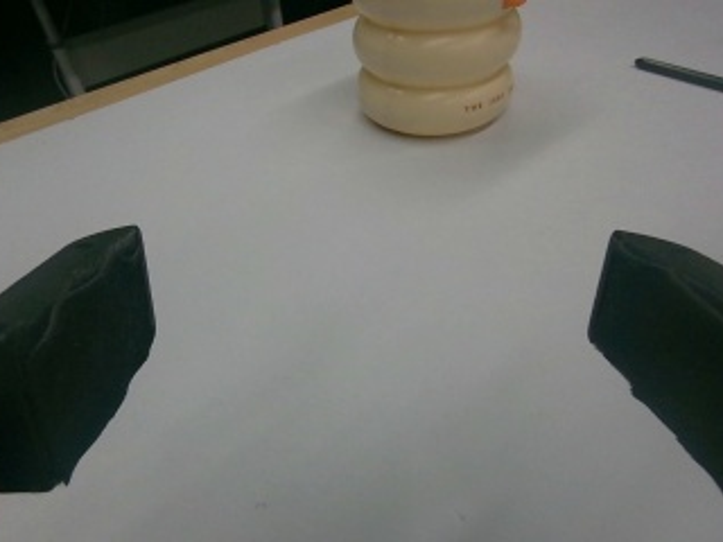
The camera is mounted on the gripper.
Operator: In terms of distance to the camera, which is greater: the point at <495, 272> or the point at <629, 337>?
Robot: point at <495, 272>
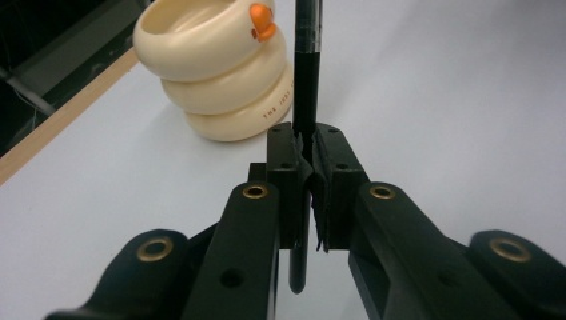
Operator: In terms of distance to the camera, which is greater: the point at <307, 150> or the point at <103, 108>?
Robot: point at <103, 108>
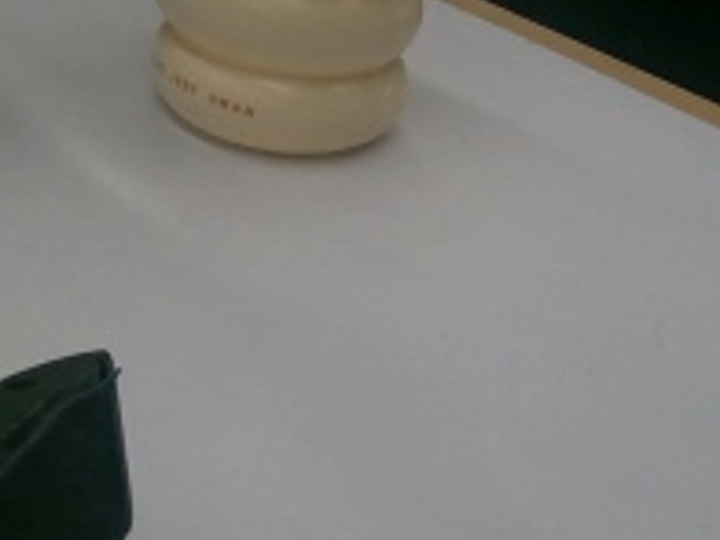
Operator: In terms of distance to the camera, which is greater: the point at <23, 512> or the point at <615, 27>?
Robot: point at <615, 27>
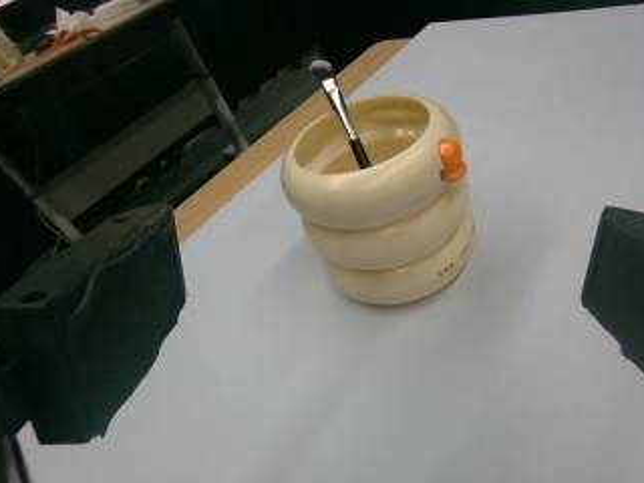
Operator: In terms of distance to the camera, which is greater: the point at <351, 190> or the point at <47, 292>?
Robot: point at <351, 190>
